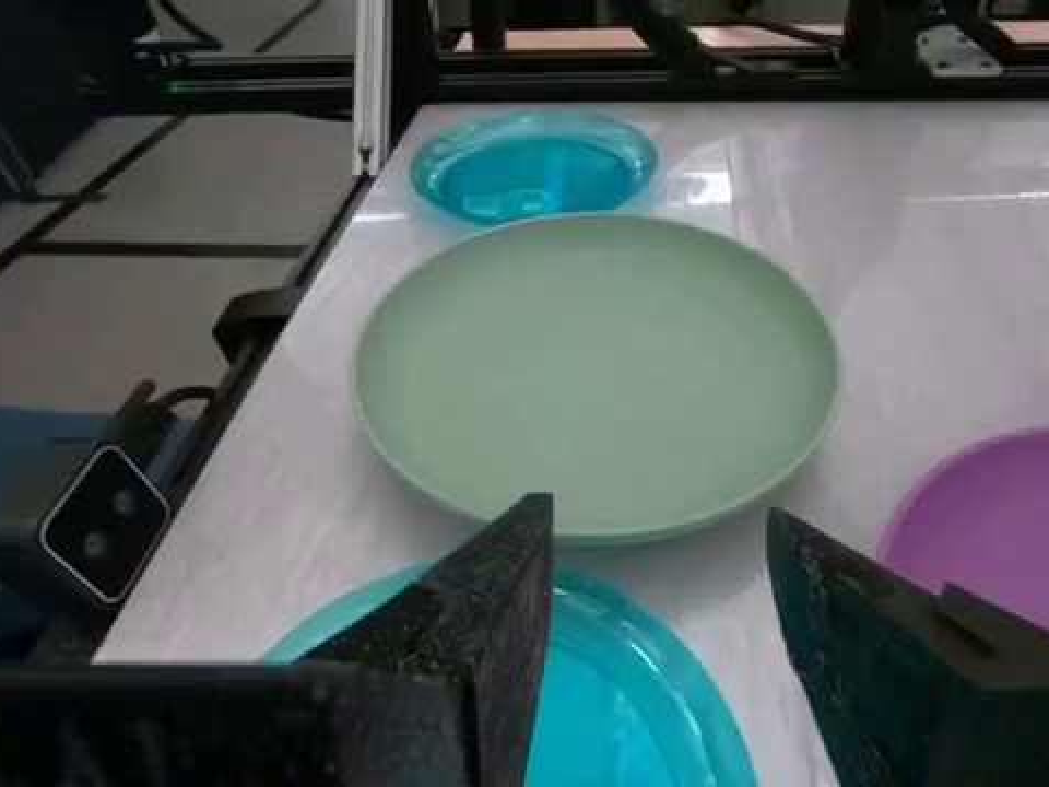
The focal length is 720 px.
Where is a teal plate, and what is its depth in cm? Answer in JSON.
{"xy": [595, 359], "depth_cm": 32.3}
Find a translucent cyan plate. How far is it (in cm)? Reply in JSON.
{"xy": [523, 165], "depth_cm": 46.4}
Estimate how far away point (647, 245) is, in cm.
34.5
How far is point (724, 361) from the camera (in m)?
0.308
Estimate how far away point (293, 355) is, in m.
0.334
